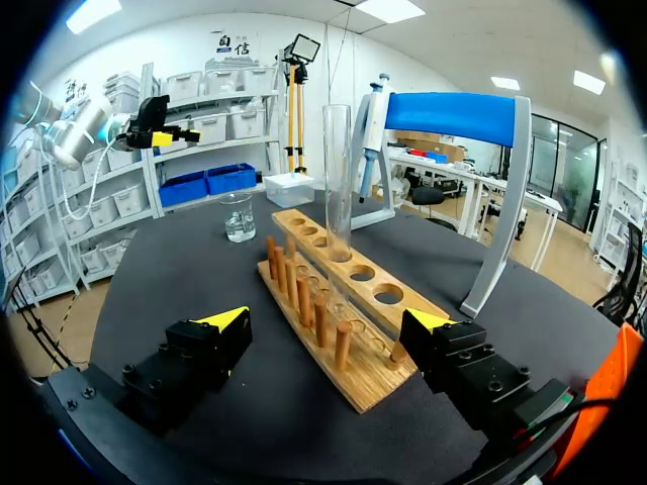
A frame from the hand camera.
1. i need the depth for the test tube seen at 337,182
Depth: 15.9 cm.
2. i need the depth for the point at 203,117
Depth: 122.0 cm.
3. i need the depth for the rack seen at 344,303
Depth: 22.6 cm.
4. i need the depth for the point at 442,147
Depth: 258.3 cm.
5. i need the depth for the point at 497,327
Depth: 18.1 cm.
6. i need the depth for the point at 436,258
Depth: 32.8 cm.
